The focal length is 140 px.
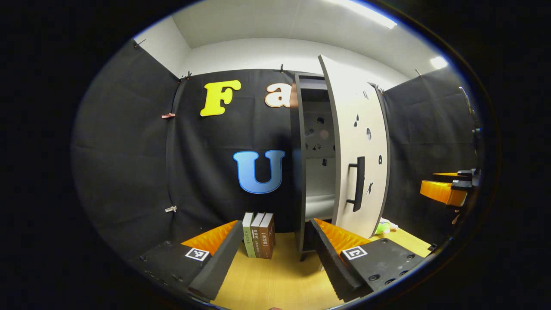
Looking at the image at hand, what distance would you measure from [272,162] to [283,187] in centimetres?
20.2

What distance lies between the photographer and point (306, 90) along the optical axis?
51.5cm

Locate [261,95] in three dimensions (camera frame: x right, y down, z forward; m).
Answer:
(-0.090, -0.477, 0.849)

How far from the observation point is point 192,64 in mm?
795

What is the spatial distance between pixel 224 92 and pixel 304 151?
749mm

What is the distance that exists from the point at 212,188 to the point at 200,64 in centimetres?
116.8

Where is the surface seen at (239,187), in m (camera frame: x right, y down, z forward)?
(-0.227, 0.220, 0.848)

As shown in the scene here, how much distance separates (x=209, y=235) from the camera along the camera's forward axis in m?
0.100

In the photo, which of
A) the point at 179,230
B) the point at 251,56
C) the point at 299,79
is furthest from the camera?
the point at 251,56

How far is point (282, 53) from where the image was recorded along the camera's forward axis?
34.18 inches

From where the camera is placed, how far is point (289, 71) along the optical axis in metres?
0.860

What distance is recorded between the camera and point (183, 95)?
28.80 inches

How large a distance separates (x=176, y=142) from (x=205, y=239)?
87.0 cm

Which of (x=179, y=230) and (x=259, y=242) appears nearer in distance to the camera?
(x=259, y=242)

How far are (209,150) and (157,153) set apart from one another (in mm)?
347

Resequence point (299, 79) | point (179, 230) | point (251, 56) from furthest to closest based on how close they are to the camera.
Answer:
1. point (251, 56)
2. point (179, 230)
3. point (299, 79)

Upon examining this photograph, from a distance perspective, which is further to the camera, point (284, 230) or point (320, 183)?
point (284, 230)

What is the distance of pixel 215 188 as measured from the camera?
806 mm

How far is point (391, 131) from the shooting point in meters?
0.843

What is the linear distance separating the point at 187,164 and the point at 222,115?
42.7cm

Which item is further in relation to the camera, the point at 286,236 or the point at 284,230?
the point at 284,230

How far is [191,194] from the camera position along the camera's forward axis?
2.489ft

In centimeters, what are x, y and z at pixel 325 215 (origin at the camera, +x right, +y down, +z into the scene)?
(21.1, 27.7, 49.4)
